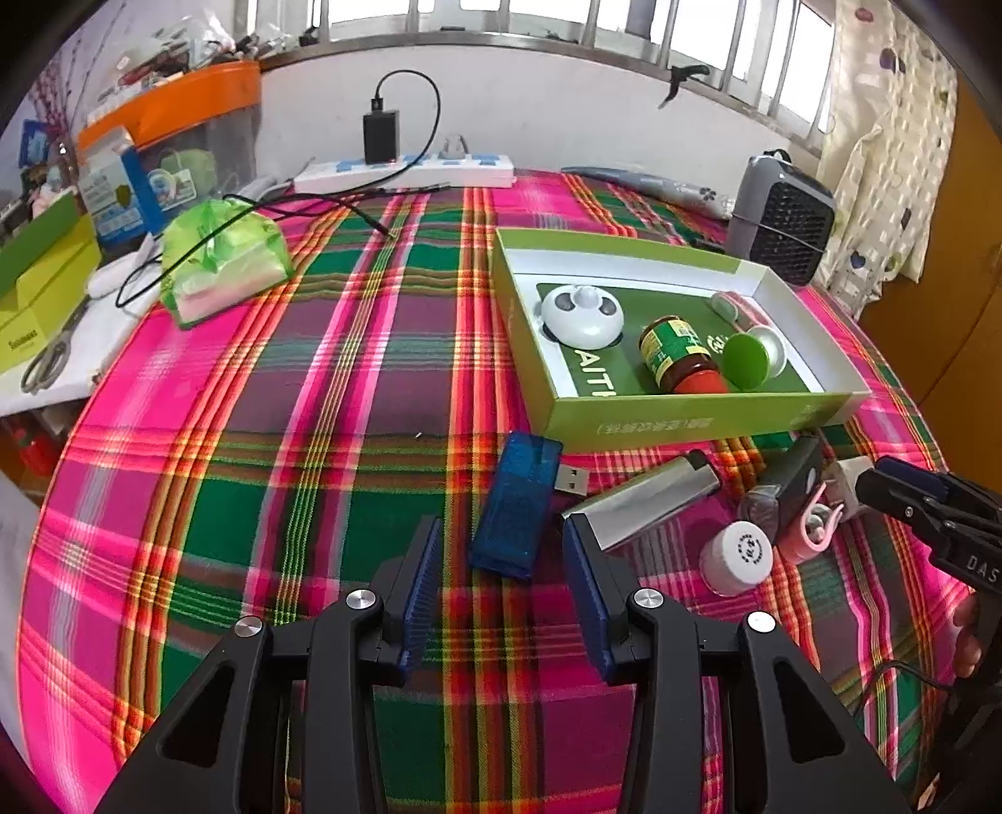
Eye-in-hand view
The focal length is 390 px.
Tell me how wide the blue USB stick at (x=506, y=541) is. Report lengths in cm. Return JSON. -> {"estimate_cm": 2.1}
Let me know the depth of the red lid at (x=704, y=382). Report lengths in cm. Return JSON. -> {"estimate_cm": 15.7}
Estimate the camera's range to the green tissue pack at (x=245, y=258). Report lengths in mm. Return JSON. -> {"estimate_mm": 190}
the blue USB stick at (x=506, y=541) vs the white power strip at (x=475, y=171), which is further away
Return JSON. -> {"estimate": "white power strip"}
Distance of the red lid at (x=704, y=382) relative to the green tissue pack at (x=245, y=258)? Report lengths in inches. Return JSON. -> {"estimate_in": 10.7}
